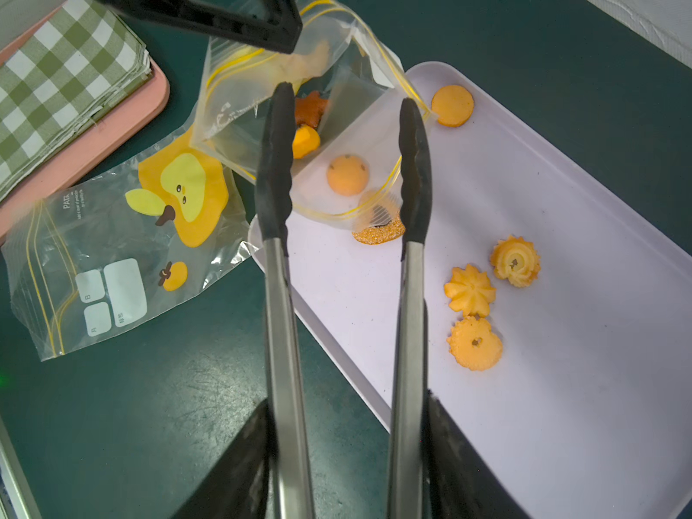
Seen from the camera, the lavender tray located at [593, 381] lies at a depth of 23.8 cm.
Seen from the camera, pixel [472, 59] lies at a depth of 31.4 cm.
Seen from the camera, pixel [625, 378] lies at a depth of 23.6 cm.
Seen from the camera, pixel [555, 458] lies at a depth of 23.0 cm.
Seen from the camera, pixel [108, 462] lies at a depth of 26.7 cm.
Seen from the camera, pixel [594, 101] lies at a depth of 29.0 cm.
